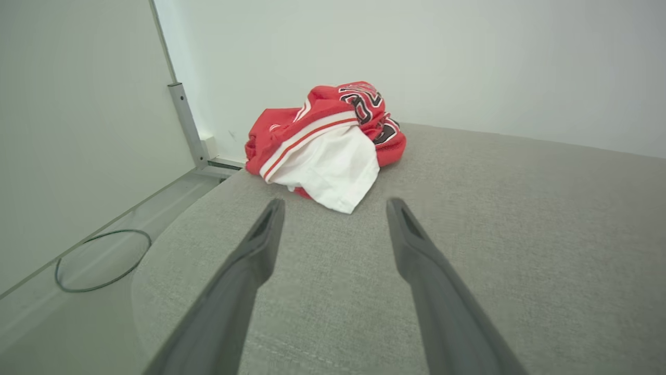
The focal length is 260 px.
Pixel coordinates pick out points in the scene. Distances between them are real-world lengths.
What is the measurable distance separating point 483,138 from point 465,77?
256 mm

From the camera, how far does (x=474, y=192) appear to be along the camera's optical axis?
287mm

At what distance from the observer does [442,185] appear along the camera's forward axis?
301 mm

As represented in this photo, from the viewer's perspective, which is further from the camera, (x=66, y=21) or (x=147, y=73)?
(x=147, y=73)

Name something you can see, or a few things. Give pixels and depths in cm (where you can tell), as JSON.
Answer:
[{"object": "jersey", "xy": [324, 143], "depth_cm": 28.1}, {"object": "looped dark cable", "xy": [101, 260]}, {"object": "partition post", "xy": [185, 122], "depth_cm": 85.6}]

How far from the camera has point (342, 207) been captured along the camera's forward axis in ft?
0.894

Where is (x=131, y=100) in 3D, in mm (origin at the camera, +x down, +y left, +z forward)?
(-281, 580, 697)

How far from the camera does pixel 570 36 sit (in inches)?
18.94

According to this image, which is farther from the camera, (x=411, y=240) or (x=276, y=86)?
(x=276, y=86)

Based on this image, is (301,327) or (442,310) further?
(301,327)

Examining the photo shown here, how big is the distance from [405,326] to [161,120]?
923 millimetres

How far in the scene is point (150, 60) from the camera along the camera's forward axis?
2.366ft

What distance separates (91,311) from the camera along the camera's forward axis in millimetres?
565

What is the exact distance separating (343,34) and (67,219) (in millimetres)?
853

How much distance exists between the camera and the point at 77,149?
23.82 inches

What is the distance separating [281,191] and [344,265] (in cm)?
13.8

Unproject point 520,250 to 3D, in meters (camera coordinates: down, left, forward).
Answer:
(0.047, -0.169, 0.223)

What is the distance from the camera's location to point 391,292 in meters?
0.206
